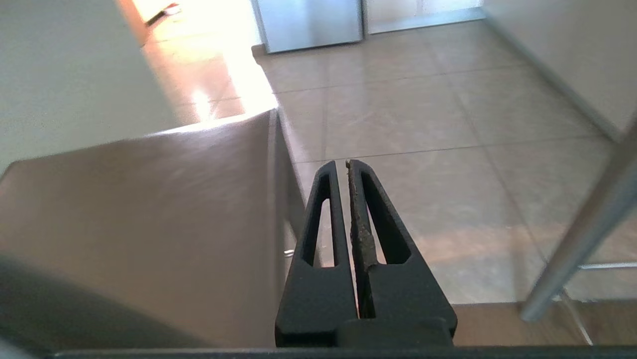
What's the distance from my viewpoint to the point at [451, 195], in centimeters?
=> 103.1 cm
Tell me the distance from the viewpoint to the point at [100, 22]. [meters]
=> 0.755 m
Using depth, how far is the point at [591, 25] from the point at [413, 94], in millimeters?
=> 652 mm
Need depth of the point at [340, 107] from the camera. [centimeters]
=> 149.3 cm
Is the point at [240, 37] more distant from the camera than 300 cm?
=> no
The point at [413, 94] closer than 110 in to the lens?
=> yes
